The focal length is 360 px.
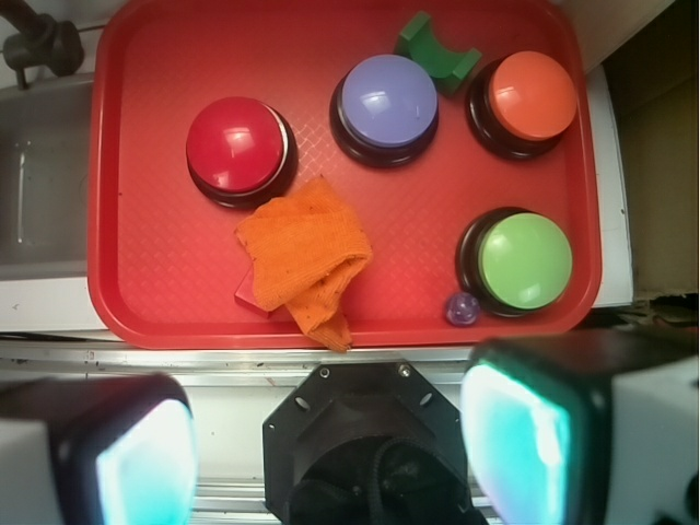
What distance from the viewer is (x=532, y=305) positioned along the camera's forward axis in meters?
0.257

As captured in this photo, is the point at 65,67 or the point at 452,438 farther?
the point at 65,67

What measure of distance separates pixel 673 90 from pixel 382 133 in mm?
243

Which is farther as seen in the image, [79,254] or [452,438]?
[79,254]

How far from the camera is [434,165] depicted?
0.292 m

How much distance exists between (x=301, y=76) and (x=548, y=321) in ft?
0.920

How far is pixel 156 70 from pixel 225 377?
0.852ft

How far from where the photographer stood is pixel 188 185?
288mm

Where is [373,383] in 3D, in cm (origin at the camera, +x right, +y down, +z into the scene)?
(3.0, 8.4, 26.1)

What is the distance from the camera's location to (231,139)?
25.1 centimetres

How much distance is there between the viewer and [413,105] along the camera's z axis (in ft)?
0.843

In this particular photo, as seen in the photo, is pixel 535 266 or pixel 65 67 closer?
pixel 535 266

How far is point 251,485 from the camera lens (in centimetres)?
28.1

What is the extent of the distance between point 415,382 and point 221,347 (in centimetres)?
14.6

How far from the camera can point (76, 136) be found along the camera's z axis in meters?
0.296

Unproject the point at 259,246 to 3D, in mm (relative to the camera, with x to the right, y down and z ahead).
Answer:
(-49, -14, 242)

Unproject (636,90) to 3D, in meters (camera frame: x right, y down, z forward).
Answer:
(0.268, -0.157, 0.287)

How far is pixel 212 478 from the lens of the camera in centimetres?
28.2

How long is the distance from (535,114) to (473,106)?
4.7 cm

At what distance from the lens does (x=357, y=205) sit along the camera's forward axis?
290mm

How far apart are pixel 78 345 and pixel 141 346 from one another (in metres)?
0.063
